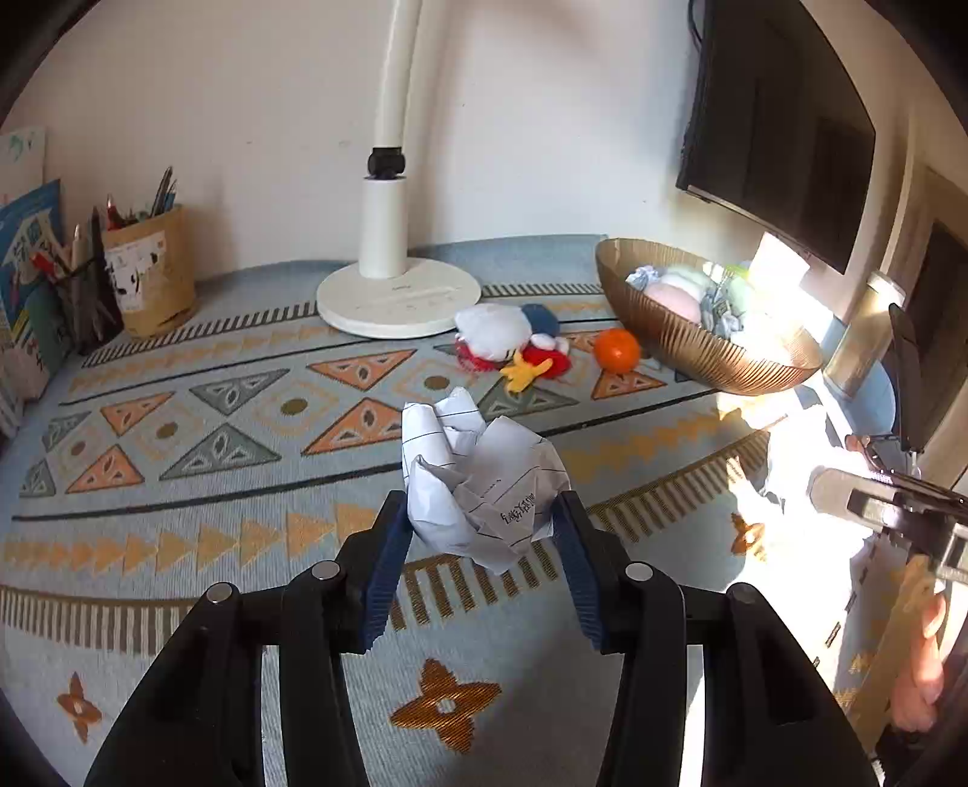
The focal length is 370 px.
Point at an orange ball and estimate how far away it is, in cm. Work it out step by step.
Position in the image: (617, 350)
Endpoints: (606, 329), (628, 374)
Size in the image = √((628 - 606)² + (374 - 329)²) = 50 px
True size ≈ 4.0 cm
Depth = focal length × true size / size in the image = 370 × 4.0 / 50 = 29.6 cm
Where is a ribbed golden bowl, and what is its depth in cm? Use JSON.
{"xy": [697, 344], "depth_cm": 23.9}
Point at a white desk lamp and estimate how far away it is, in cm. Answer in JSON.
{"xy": [396, 297], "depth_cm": 31.6}
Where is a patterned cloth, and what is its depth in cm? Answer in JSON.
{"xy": [181, 544], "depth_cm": 13.7}
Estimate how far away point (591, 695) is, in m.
0.117
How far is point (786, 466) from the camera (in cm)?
23.4
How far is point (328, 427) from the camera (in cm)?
21.5
